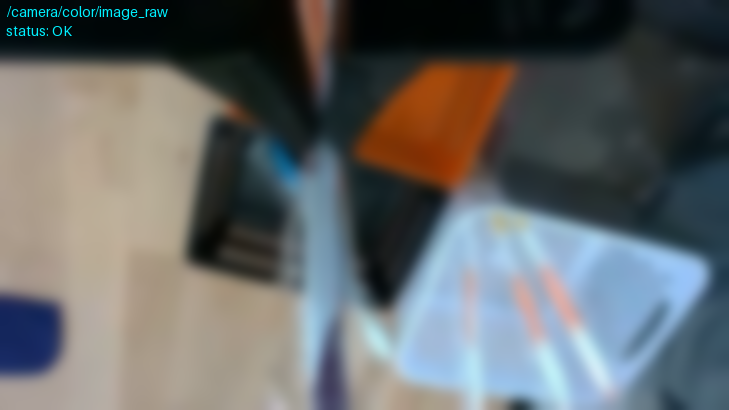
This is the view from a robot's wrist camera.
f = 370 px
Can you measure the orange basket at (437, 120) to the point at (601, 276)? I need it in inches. 8.2 inches or so.
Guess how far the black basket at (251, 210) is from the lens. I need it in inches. Somewhere near 11.6 inches.
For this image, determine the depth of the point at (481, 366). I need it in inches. Somewhere near 11.7 inches.
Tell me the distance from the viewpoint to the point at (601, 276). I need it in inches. Estimated at 12.8 inches.
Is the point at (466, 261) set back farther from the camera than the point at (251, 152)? Yes.
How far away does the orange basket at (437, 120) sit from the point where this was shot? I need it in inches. That's 10.8 inches.
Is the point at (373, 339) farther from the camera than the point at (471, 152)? Yes.
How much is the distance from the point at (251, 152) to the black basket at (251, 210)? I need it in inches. The distance is about 1.9 inches.
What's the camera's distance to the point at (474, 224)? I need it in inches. Close to 12.3 inches.
